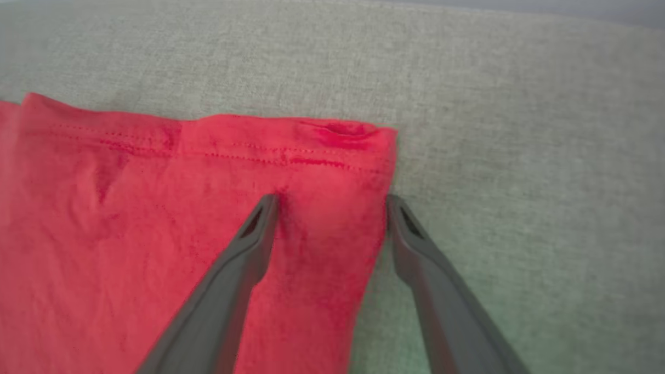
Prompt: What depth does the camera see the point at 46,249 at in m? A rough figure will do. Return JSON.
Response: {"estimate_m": 0.13}

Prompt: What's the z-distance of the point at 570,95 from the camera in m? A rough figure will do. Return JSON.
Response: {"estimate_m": 0.12}

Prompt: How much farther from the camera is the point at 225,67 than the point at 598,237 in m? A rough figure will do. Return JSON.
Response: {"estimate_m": 0.04}

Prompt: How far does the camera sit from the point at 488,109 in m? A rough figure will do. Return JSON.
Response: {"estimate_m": 0.12}

